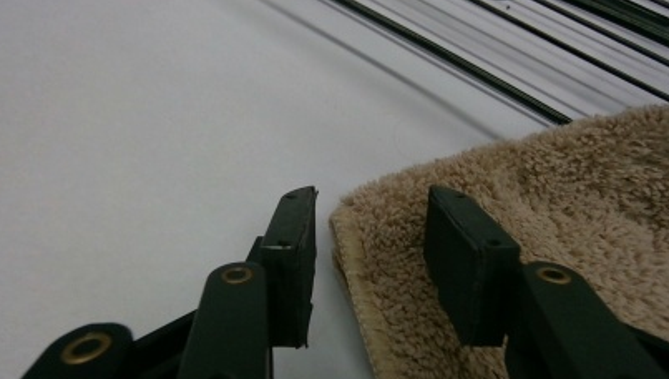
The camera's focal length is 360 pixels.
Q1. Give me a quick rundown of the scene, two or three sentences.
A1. A wrist view looks down on a pale, smooth surface with a fluffy piece of fabric lying on the right. Two dark gripper fingers reach in from the bottom, near the fabric's edge. Several thin dark rods or strips run diagonally across the top right.

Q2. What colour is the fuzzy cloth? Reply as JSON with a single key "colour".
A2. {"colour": "beige"}

Q3. Please determine how far apart the white tabletop at (136, 115) and pixel (395, 310) are. [inches] Leave out the unit.
A3. 5

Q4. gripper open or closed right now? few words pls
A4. Open, jaws apart

